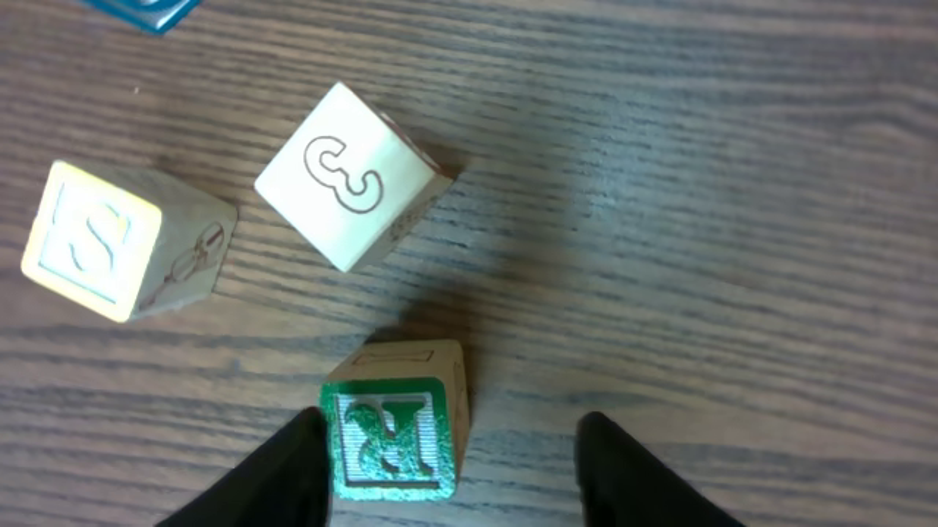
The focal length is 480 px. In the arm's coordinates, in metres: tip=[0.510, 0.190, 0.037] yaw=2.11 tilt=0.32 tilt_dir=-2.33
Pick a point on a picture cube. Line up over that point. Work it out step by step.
Picture cube: pixel (132, 229)
Where the gripper would land: (472, 393)
Gap right in the picture ≈ -0.079 m
Gap up in the picture ≈ 0.040 m
Picture right, in the arm's axes = (cos(yaw), sin(yaw)) = (cos(2.11), sin(2.11)) = (-0.513, 0.858)
Picture up, in the arm's axes = (-sin(yaw), cos(yaw)) = (-0.858, -0.513)
Move = gap right * picture right + gap up * picture up = -0.079 * (-0.513, 0.858) + 0.040 * (-0.858, -0.513) = (0.006, -0.088) m
New position = tip + move = (0.510, 0.190) + (0.006, -0.088) = (0.516, 0.102) m
Length of the move = sqrt(0.006^2 + (-0.088)^2) = 0.088 m
Lined up already (within 0.02 m)? 0.088 >= 0.02, so no
